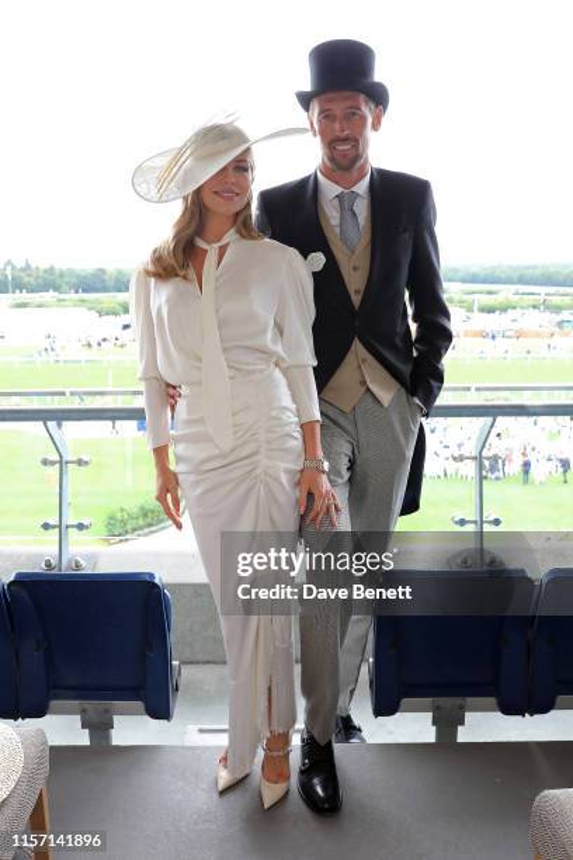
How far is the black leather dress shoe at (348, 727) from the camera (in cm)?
234.6
